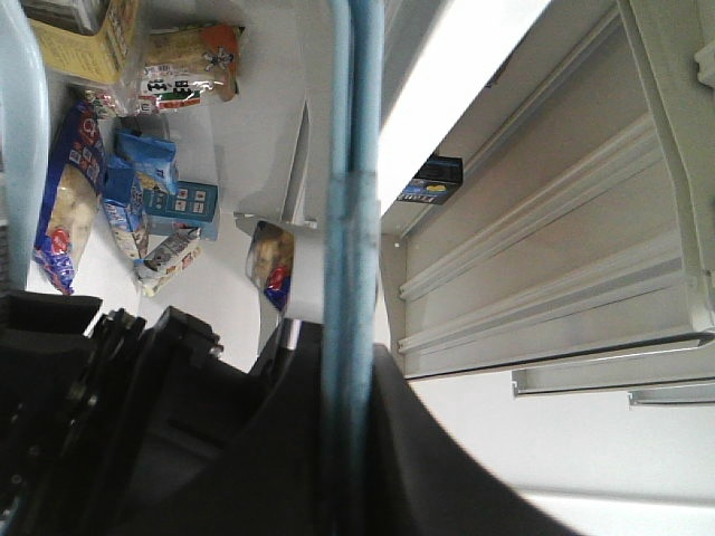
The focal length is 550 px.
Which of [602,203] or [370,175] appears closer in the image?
[370,175]

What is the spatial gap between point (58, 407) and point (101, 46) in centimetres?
40.5

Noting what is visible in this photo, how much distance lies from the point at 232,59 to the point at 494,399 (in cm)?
103.3

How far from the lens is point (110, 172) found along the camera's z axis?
0.817 meters

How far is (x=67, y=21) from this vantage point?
1.477ft

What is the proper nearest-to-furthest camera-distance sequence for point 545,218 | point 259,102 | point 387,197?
point 387,197
point 545,218
point 259,102

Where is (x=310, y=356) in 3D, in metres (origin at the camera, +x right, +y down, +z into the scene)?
(-0.007, 0.022, 0.107)

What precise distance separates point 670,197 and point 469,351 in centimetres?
46.1

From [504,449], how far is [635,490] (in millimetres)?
349

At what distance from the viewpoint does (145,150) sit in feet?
2.825

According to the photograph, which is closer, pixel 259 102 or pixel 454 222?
pixel 259 102

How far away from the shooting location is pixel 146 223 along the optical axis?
96.8 centimetres

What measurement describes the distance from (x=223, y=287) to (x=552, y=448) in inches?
35.49

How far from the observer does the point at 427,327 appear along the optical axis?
1.091 meters

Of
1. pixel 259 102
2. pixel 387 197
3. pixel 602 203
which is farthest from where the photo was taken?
pixel 259 102

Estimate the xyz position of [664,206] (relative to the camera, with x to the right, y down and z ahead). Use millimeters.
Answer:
(270, -31, 469)

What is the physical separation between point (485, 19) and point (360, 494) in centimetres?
11.0

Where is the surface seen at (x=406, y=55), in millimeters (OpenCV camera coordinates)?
(16, -51, 149)

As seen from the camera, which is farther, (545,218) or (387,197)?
(545,218)

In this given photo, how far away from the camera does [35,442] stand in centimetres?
14.8

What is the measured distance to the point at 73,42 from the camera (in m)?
0.462

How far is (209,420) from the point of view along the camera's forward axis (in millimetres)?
176

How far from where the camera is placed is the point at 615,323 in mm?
523
